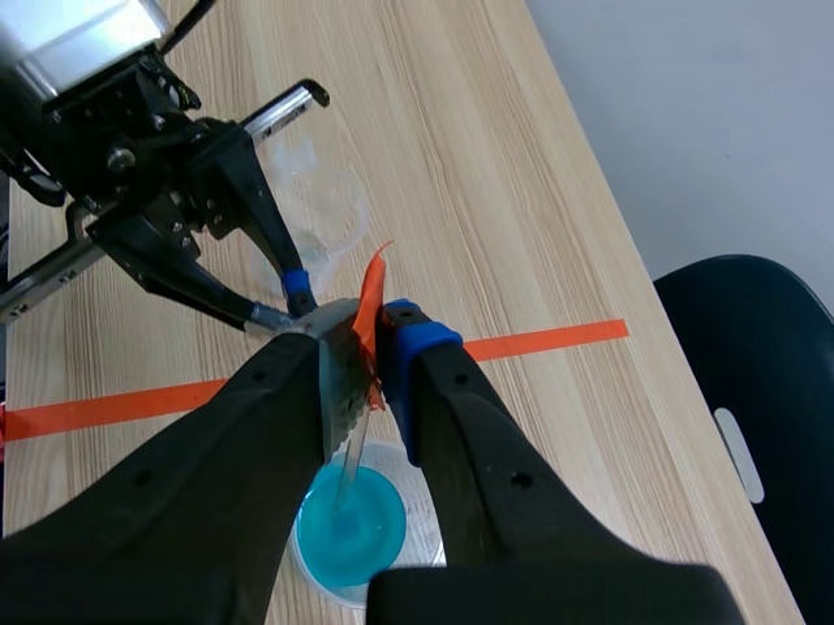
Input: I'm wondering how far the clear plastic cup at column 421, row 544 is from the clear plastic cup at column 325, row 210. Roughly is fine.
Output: 302 mm.
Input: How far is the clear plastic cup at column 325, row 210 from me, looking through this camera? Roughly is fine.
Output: 479 mm.
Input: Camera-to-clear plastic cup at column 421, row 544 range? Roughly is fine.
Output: 384 mm.
